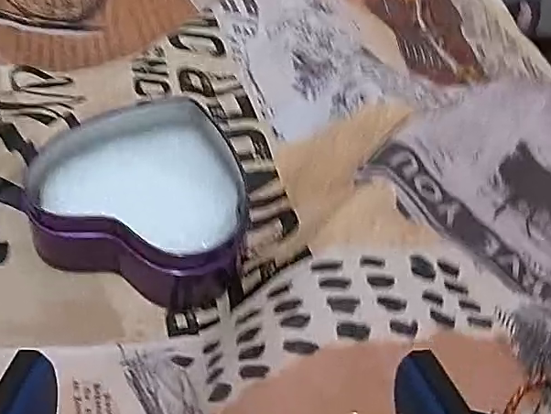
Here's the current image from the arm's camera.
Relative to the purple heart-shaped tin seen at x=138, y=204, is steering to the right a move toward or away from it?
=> away from
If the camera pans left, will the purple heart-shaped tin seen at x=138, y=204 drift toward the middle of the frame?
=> yes
